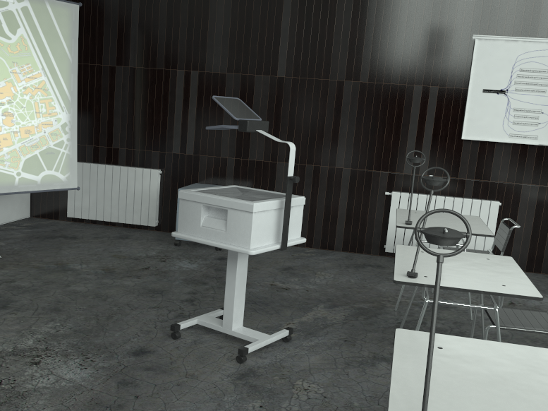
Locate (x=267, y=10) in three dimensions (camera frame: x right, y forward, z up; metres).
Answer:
(-0.06, 6.35, 1.98)

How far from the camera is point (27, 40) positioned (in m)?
5.68

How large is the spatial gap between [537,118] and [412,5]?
1626 mm

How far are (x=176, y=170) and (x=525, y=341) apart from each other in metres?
3.97

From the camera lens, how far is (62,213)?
281 inches

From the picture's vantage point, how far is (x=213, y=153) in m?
6.66

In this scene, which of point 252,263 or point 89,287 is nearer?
point 89,287

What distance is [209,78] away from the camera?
6560 mm

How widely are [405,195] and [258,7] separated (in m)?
2.43

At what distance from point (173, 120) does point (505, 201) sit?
3518 millimetres

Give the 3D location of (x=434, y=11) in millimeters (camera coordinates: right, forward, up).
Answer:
(1556, 6033, 1881)

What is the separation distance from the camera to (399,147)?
20.5ft

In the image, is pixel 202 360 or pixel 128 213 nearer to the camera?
pixel 202 360

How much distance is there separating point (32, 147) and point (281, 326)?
3125mm

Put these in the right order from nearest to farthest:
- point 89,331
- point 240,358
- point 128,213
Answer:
point 240,358
point 89,331
point 128,213

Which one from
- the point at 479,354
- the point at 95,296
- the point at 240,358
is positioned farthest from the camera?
the point at 95,296

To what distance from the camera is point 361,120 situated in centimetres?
630

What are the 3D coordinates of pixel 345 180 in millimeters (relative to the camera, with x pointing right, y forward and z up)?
(741, 6421, 258)

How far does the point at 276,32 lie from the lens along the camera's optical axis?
636 cm

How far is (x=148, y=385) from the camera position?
3.22 metres

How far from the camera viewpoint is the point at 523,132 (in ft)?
19.6

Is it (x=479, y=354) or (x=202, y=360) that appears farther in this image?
(x=202, y=360)

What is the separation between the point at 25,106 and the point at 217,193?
2.98 meters
